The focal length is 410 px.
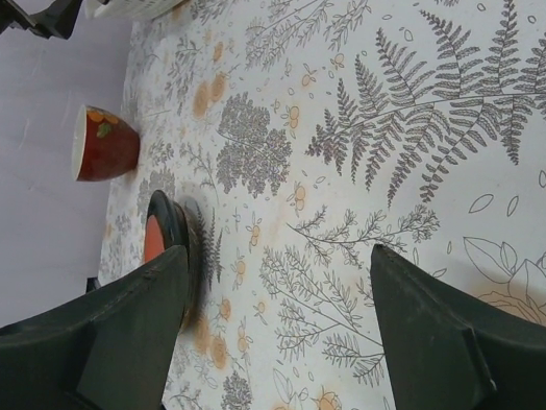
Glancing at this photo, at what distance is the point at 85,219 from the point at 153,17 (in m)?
0.407

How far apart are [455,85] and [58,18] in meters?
0.515

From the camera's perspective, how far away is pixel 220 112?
0.397 metres

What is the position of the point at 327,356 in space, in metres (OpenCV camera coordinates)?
(0.033, 0.091, 0.245)

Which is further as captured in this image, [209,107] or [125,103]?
[125,103]

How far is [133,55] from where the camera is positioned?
708 millimetres

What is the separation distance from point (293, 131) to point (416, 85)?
0.346 feet

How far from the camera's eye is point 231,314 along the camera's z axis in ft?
1.134

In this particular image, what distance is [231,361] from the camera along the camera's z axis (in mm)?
339

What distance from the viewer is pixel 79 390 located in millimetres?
71

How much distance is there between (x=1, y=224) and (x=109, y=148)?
0.991 feet

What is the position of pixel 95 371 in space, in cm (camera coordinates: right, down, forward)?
(-3.3, 3.1, 7.7)

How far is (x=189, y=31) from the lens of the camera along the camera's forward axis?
0.491m

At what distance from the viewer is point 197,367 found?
0.393 meters

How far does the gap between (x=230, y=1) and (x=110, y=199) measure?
473 millimetres

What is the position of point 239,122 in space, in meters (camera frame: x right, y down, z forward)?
(-0.030, -0.073, 0.364)

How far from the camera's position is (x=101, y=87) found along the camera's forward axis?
0.753m

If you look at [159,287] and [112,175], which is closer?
[159,287]

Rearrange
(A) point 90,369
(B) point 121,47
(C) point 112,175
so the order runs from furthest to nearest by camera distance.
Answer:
(B) point 121,47, (C) point 112,175, (A) point 90,369

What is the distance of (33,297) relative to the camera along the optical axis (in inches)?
30.61

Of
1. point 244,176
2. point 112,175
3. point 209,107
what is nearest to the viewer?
point 244,176

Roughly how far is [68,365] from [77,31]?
79.0 centimetres

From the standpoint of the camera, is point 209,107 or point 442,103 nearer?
point 442,103
